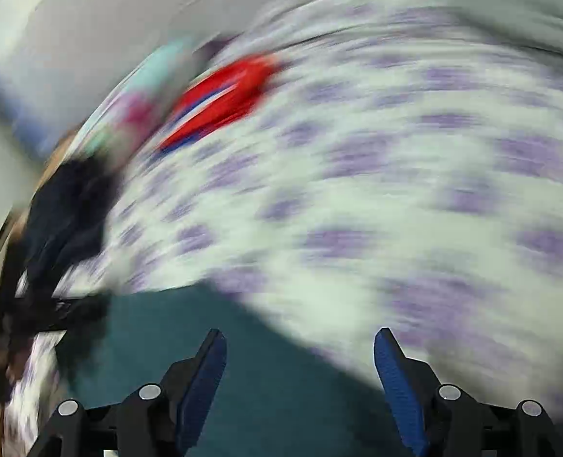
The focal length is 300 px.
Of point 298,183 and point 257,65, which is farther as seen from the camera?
point 257,65

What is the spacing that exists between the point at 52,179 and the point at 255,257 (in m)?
0.442

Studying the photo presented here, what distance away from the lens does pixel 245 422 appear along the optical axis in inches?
6.45

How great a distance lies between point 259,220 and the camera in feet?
0.889

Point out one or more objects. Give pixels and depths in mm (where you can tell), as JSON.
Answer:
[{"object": "pale wall", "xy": [56, 1]}, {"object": "pants", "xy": [279, 436], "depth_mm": 150}]

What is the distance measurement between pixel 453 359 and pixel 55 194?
567 millimetres

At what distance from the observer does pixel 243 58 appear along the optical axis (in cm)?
52.1

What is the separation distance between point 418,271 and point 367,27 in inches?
15.54

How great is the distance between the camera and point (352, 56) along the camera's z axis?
371 mm

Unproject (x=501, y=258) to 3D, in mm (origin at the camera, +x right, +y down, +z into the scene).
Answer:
(138, 15, 150)

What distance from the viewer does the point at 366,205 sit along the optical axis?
225mm

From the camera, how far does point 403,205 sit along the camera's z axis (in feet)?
0.686

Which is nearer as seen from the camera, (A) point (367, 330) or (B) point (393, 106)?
(A) point (367, 330)

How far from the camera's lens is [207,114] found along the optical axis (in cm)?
46.3

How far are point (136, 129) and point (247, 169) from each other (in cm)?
36.5

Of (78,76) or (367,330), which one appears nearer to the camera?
(367,330)

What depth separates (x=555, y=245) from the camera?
133 mm

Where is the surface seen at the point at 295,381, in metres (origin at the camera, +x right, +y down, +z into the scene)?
(0.008, 0.094, 0.166)
